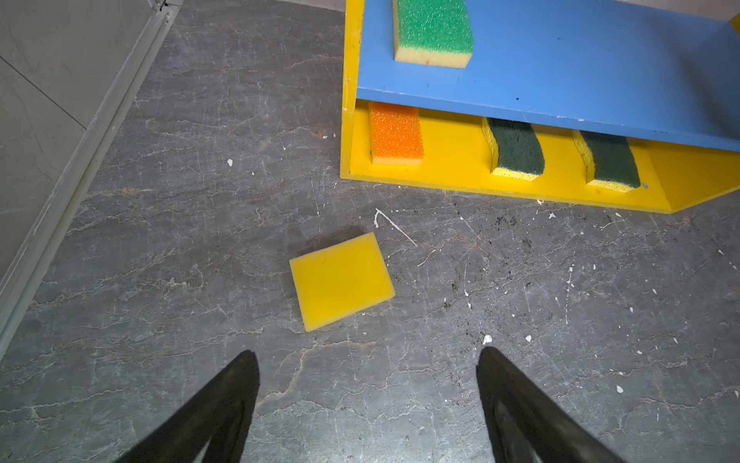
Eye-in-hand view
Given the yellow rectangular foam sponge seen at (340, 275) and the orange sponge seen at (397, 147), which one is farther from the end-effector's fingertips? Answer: the orange sponge
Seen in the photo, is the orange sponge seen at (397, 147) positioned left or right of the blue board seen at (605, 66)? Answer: left
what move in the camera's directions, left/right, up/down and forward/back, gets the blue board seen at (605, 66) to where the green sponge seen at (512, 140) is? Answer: left 50 mm / down 49 mm / forward 90 mm
